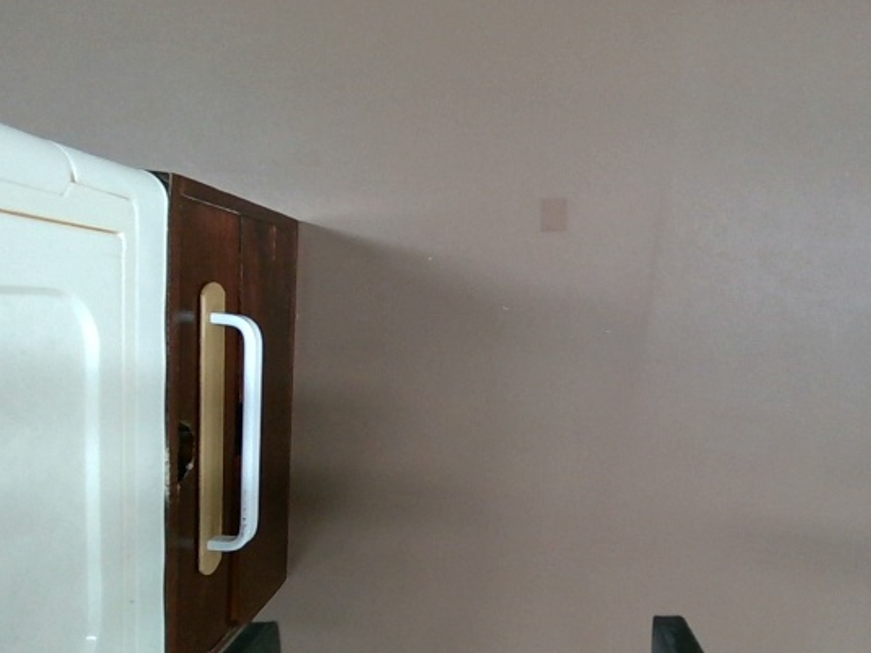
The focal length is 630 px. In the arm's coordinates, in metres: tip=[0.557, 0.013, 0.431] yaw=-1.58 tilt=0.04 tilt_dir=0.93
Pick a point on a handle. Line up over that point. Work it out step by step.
Handle: at (253, 433)
Where the gripper would land: (509, 386)
Error right in the picture ≈ -0.177 m
Error up in the picture ≈ -0.014 m
Picture right, in the arm's axes = (cos(yaw), sin(yaw)) = (cos(-1.58), sin(-1.58)) = (-0.009, -1.000)
Picture up, in the arm's axes = (-sin(yaw), cos(yaw)) = (1.000, -0.009)
Move = error right · picture right + error up · picture up = -0.177 · (-0.009, -1.000) + (-0.014) · (1.000, -0.009) = (-0.012, 0.177) m
Goal = tip + move = (0.557, 0.013) + (-0.012, 0.177) = (0.545, 0.190) m
Distance to move = √((-0.012)² + 0.177²) = 0.177 m
Already lined up (within 0.02 m)? 0.177 ≥ 0.02, so no
